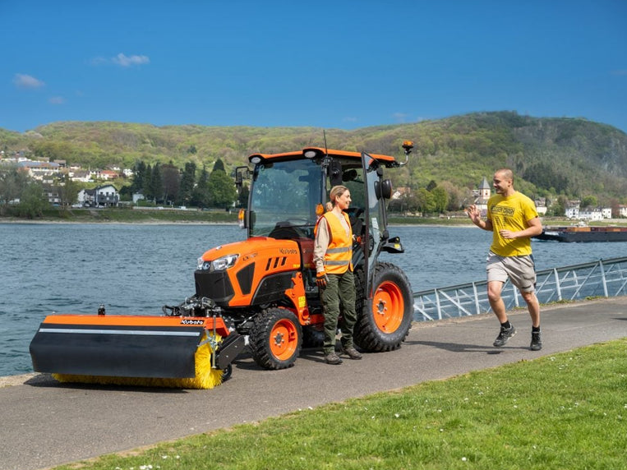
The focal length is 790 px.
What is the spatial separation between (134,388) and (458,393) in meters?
3.43

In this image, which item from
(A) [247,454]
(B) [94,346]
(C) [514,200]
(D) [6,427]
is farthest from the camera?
(C) [514,200]

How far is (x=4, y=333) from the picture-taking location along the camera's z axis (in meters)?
25.0

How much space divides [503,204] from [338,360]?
295 cm

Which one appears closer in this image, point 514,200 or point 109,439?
point 109,439

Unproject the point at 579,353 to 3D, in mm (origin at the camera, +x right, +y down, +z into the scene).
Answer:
(3340, 1490, 9912)

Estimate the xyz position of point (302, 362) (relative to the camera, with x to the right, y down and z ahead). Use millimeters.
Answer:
(-135, 1613, 9951)

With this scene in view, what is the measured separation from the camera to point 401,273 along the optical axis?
1132 centimetres

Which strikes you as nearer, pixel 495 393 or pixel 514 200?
pixel 495 393

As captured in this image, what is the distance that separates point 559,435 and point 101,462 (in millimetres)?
3324

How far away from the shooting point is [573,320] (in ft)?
46.9

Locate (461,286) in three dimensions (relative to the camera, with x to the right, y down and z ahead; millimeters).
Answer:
(3861, 1341, 20595)

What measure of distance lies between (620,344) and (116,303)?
2580cm

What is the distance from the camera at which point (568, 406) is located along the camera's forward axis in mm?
6771

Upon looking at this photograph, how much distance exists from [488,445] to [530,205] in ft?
16.8

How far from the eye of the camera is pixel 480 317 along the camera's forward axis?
15631 millimetres

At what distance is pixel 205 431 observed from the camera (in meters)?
6.58

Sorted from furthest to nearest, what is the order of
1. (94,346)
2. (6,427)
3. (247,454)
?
(94,346), (6,427), (247,454)

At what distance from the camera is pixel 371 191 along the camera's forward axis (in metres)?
10.6

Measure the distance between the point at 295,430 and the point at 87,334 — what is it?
3192mm

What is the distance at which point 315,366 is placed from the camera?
971 cm

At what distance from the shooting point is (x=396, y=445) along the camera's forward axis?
5.62 meters
